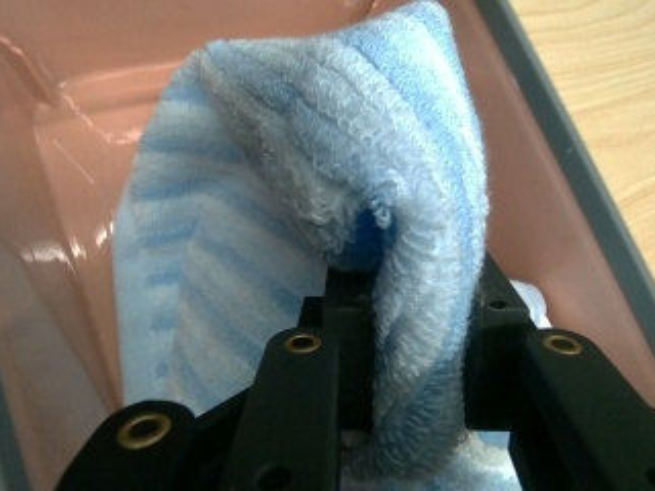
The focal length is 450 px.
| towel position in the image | (342, 185) |
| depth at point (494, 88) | 18.4 centimetres |
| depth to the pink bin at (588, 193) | 16.1 centimetres |
